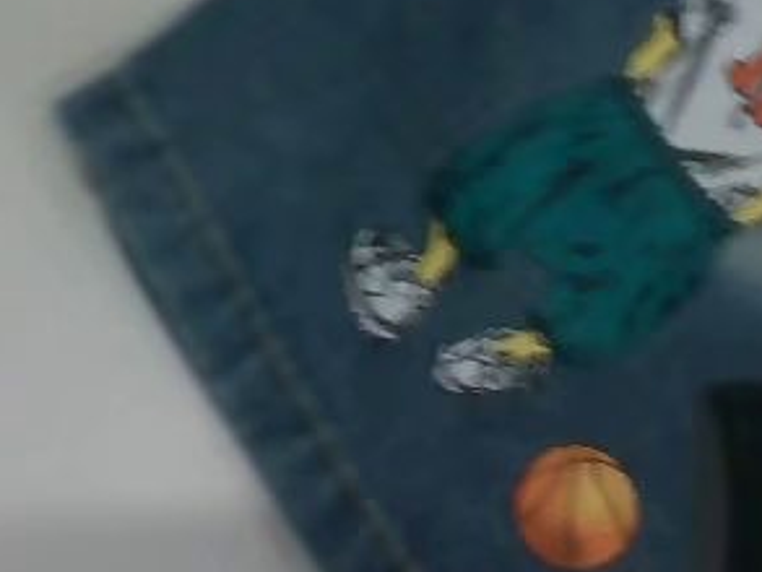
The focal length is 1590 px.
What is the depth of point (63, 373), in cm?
36.6
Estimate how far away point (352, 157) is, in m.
0.383
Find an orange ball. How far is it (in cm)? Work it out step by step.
Pixel: (576, 495)
Edges: (516, 509), (638, 509)
Size in pixels = 638 - 516 = 122 px
Actual size: about 2.9 cm
Depth = focal length * actual size / size in pixels = 1590 * 2.9 / 122 = 37.8 cm
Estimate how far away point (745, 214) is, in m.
0.388
